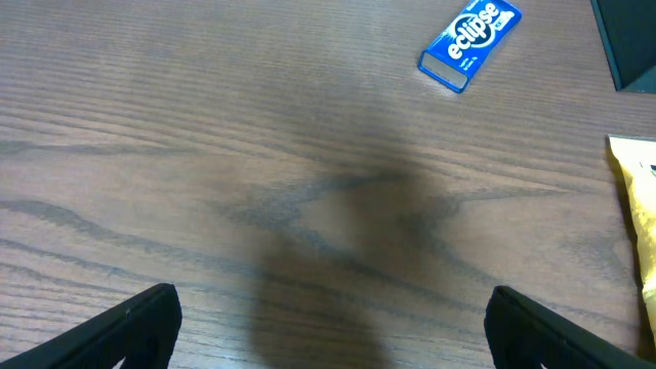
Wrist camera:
Find the gripper displacement, left-right and up-down in the camera view, that aligns it with the blue Eclipse gum pack. Use a full sentence. Answer: The end effector points straight at the blue Eclipse gum pack after shifting 83 millimeters right and 50 millimeters up.
Tell me how much farther the gripper must advance to line up with the blue Eclipse gum pack. Use a full sentence. Answer: Depth-wise, along the approach, the blue Eclipse gum pack lies in front of the fingers by 170 millimeters.
